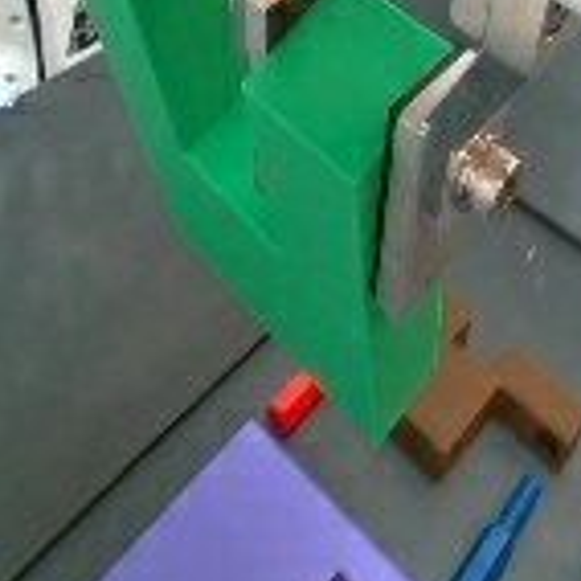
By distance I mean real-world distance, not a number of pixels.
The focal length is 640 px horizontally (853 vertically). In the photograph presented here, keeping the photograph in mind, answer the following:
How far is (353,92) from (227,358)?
406 mm

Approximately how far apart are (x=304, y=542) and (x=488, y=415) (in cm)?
18.7

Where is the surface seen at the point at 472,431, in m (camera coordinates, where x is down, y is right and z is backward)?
(0.080, 0.138, -0.477)

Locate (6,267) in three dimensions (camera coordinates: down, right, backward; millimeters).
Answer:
(-11, -190, -434)

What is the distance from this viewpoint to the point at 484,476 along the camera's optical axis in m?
0.470

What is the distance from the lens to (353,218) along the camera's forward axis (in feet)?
0.403

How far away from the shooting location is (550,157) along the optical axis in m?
0.632

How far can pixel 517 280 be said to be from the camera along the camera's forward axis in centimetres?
58.8

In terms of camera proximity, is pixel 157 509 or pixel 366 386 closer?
pixel 366 386

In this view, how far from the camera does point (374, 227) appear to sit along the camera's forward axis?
0.421ft

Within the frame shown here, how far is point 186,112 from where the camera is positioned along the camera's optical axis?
180 mm

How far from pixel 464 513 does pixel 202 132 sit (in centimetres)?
34.3

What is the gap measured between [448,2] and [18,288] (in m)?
0.485

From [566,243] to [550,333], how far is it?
0.099 metres

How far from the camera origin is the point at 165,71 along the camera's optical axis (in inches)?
6.70

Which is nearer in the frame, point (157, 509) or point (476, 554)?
point (476, 554)

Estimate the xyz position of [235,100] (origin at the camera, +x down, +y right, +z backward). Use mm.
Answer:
(-41, -16, -191)

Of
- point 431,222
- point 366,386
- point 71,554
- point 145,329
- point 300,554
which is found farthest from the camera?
point 145,329

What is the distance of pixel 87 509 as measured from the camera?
454 mm

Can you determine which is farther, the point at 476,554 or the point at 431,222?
the point at 476,554

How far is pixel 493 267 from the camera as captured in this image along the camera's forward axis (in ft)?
1.960

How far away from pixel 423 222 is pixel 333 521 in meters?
0.293

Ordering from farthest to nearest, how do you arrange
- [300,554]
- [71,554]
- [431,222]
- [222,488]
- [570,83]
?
[570,83], [71,554], [222,488], [300,554], [431,222]
